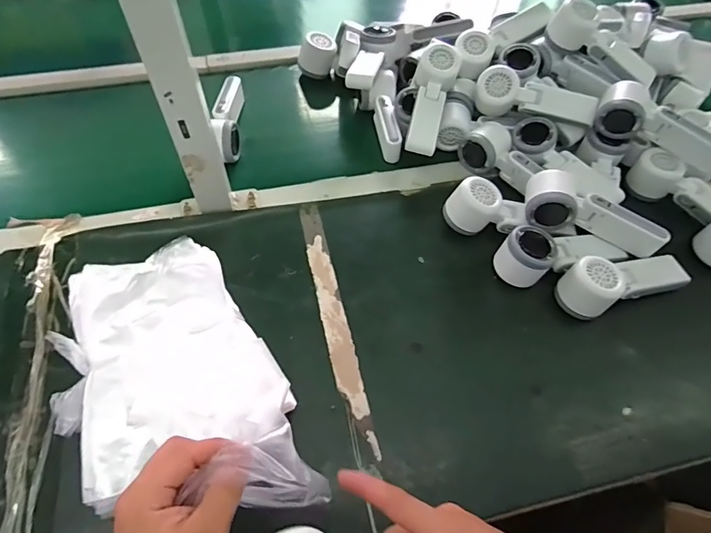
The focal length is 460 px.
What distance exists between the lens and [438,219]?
61.6 centimetres

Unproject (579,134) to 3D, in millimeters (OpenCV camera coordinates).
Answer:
(321, -189, 654)

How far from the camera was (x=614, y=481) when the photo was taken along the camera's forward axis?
0.431 meters

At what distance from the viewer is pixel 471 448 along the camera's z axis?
1.502 feet

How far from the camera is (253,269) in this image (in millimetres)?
557

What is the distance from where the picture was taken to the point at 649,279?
53.3 cm

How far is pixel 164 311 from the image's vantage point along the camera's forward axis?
456 millimetres

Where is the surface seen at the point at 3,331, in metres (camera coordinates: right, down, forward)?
(-0.383, 0.071, 0.499)

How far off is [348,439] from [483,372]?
0.171 metres

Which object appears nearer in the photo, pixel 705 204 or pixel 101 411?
pixel 101 411

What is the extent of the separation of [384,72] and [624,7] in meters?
0.439

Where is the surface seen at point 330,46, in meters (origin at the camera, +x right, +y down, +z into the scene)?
(-0.041, -0.361, 0.750)

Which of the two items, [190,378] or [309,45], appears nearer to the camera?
[190,378]

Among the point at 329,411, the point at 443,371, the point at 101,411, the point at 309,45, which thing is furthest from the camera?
the point at 309,45

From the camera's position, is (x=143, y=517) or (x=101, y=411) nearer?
(x=143, y=517)

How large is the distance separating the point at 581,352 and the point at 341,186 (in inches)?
14.40

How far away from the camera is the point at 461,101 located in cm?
68.2

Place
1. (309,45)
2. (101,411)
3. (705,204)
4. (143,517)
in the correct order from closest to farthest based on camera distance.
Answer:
(143,517)
(101,411)
(705,204)
(309,45)

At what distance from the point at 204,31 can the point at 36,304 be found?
2.614 feet

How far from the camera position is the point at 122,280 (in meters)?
0.471

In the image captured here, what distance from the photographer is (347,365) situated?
489mm

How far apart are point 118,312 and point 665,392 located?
0.572m

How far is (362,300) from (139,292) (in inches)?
9.33
